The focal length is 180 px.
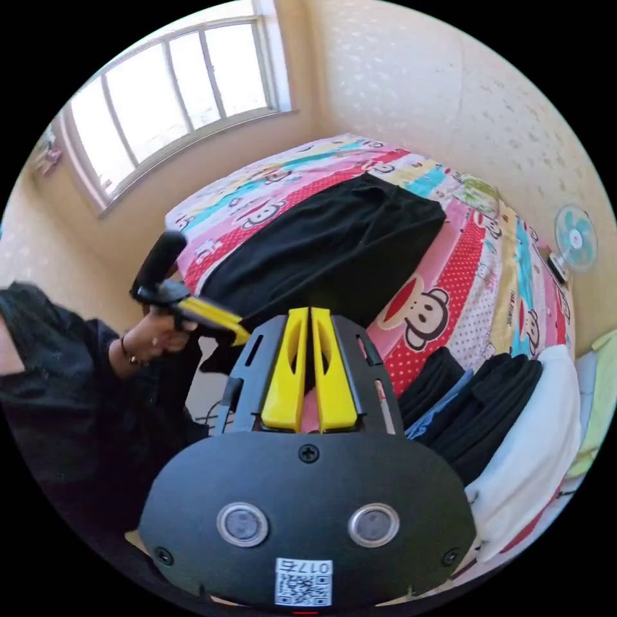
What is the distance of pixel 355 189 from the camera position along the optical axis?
579mm

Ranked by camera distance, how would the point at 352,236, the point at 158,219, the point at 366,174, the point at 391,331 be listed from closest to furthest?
1. the point at 391,331
2. the point at 352,236
3. the point at 366,174
4. the point at 158,219

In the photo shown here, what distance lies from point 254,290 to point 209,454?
17.04 inches

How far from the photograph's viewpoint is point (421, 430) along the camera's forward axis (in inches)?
9.11

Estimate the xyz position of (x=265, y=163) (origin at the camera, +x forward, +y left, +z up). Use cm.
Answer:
(86.6, 24.8, 91.6)

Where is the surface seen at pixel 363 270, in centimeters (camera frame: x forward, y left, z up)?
(42.4, -14.1, 10.4)

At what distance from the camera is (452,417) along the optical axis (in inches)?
8.55

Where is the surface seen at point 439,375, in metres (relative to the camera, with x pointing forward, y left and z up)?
(0.265, -0.244, -0.113)

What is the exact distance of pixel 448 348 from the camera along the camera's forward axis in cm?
33.9

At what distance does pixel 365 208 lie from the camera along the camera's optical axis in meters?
0.537

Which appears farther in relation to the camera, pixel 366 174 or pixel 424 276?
pixel 366 174

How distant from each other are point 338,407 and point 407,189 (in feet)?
3.087

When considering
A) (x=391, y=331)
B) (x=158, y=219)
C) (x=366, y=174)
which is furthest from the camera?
(x=158, y=219)

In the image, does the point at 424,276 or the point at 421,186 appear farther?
the point at 421,186

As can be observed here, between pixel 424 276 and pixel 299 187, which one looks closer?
pixel 424 276

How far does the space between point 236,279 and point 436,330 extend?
52.4cm

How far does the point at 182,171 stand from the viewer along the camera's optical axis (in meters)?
0.924

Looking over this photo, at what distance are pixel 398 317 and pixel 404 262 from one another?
0.550 ft

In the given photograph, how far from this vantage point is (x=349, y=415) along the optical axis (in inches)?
2.38

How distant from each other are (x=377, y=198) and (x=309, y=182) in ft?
1.107

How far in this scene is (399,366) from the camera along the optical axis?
338 mm

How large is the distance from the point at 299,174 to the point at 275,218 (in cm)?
40.7

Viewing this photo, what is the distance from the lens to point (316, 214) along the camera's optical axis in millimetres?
553
